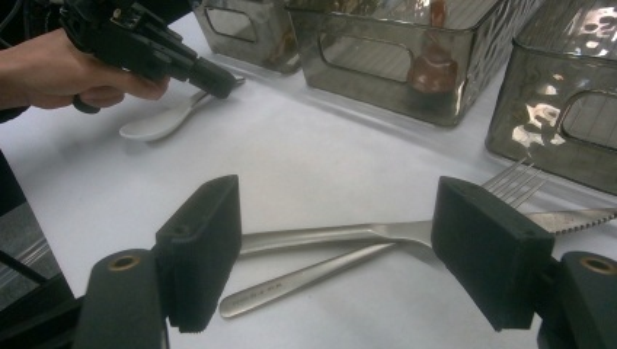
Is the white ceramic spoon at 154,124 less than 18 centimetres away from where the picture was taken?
No
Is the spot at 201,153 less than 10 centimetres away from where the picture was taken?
No
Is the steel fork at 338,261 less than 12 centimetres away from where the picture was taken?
No
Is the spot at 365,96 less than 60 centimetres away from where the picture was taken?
Yes
